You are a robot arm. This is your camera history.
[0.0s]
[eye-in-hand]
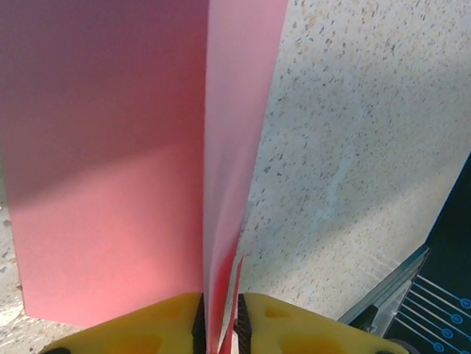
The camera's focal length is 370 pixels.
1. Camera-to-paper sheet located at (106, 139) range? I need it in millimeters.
104 mm
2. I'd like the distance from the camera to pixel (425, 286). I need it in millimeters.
691 mm
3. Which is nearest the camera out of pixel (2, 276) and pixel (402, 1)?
Pixel (2, 276)
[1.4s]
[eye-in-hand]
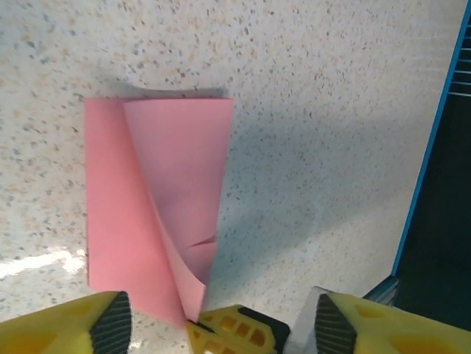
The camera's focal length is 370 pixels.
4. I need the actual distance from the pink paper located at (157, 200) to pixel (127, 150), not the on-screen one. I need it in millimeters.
37 mm
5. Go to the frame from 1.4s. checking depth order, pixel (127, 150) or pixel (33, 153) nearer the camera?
Pixel (33, 153)
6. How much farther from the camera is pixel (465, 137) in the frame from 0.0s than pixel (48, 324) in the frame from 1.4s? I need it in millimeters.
400 mm
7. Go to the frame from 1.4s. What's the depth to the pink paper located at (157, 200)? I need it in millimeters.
218 mm
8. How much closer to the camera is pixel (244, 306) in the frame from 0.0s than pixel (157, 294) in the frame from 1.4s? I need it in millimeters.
161 mm
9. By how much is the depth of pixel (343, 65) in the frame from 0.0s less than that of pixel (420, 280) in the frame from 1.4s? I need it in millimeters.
539 mm
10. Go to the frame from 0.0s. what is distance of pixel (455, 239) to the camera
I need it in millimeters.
643 mm
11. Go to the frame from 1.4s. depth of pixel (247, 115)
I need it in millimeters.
263 mm
